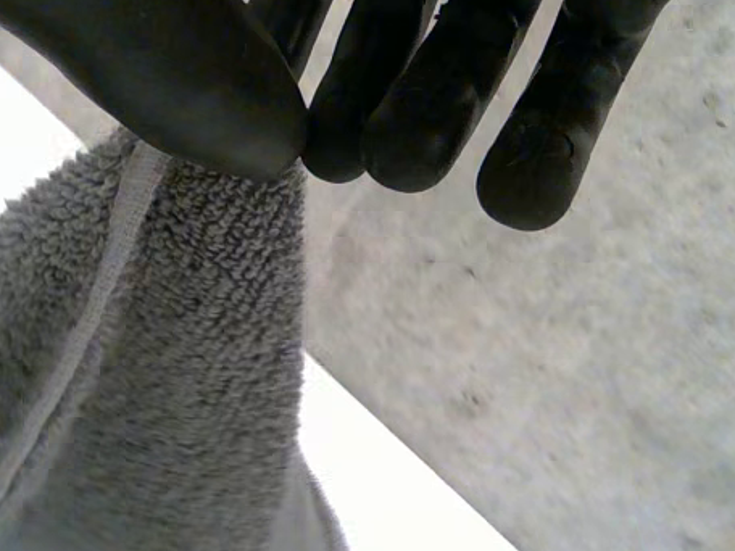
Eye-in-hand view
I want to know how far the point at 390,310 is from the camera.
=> About 24.4 in.
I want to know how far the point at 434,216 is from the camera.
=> About 23.7 in.
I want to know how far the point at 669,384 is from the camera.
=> About 21.4 in.
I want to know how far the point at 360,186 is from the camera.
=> About 24.7 in.
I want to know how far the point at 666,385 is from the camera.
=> About 21.5 in.
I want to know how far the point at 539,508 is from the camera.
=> About 22.9 in.
